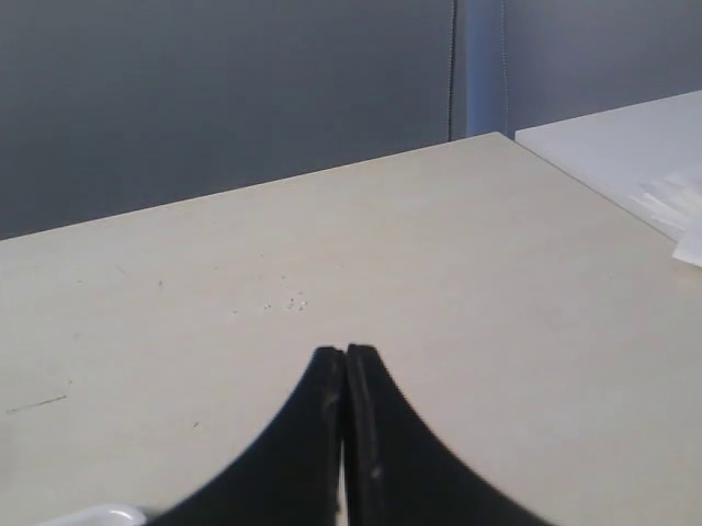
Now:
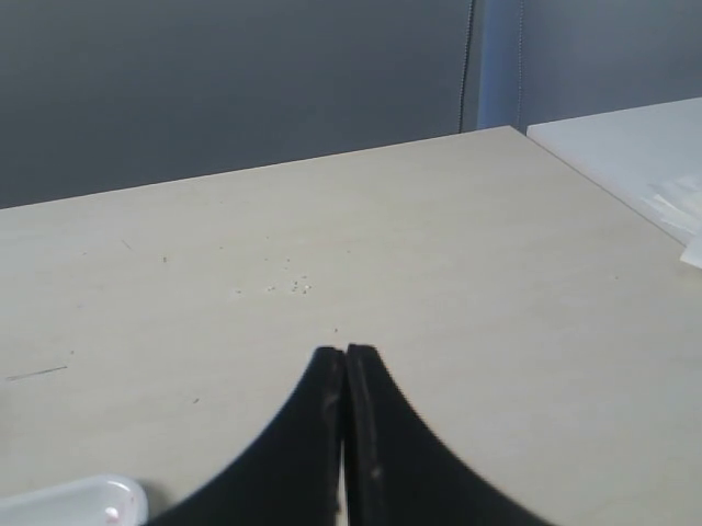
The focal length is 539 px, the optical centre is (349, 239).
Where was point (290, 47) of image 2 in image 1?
[276, 66]
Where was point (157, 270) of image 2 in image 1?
[153, 294]
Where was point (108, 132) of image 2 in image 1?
[99, 158]
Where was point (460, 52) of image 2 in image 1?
[445, 61]
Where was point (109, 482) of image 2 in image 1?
[111, 512]
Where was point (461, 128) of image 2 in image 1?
[450, 137]
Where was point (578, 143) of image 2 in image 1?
[566, 145]
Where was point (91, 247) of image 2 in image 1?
[86, 274]
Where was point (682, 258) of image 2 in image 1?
[675, 254]
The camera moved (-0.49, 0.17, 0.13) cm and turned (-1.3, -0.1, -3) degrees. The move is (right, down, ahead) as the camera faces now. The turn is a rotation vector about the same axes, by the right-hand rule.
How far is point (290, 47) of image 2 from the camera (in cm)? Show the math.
In image 1: (276, 66)
Lens distortion: small
Without the rotation = (276, 66) rotated by (1.3, 0.1, 3) degrees = (286, 49)
Shift in x = 286 - 290 = -4 px, too small to triangulate
Estimated depth: about 86.8 cm
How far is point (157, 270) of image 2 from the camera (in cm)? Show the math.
In image 1: (153, 294)
Lens distortion: small
Without the rotation = (153, 294) rotated by (1.3, 0.1, 3) degrees = (152, 271)
Shift in x = 152 - 157 = -5 px, too small to triangulate
Estimated depth: about 50.1 cm
